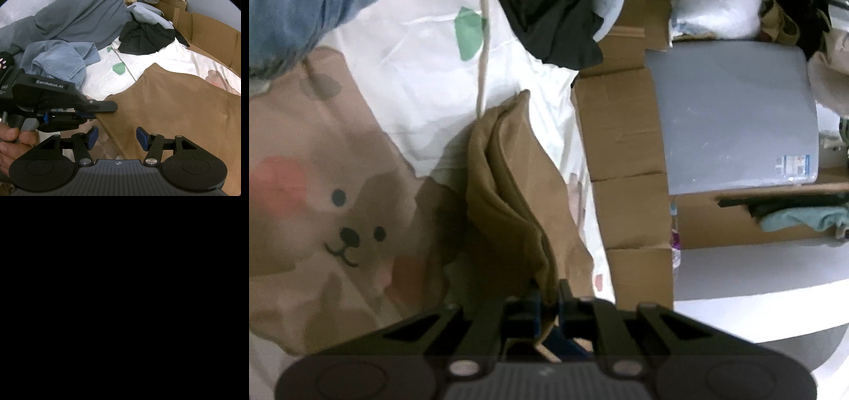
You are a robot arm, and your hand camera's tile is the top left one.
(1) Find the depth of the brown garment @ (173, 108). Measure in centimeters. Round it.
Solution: 26 cm or so.
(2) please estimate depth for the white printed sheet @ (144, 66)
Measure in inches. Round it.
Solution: 16 in.
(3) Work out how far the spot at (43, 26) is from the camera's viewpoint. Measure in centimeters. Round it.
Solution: 35 cm.
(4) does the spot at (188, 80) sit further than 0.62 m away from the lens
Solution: No
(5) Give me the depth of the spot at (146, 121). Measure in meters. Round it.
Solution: 0.25 m.
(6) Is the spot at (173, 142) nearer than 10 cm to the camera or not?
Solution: Yes
